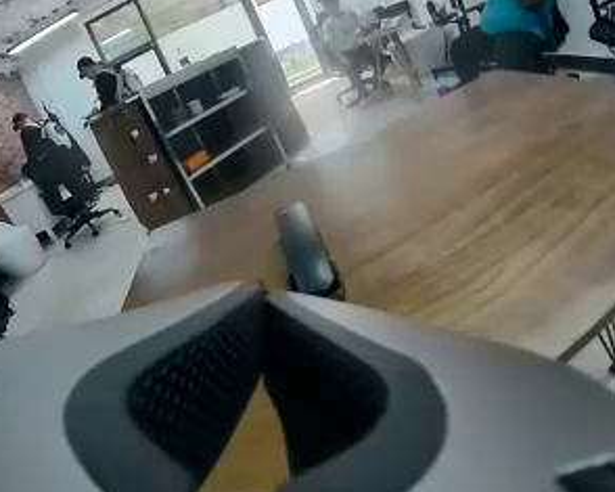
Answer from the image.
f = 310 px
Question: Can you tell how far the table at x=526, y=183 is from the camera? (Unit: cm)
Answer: The table at x=526, y=183 sits about 37.5 cm away.

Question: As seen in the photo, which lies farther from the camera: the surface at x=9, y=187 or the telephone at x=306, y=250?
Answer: The surface at x=9, y=187, it's more distant.

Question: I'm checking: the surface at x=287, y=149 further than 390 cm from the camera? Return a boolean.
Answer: False

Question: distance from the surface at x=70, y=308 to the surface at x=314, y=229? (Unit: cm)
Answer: I'd say 215.3 cm.

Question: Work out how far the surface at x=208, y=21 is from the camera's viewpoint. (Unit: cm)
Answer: I'd say 350.1 cm.

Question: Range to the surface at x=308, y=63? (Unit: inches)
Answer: It's about 160.2 in away.

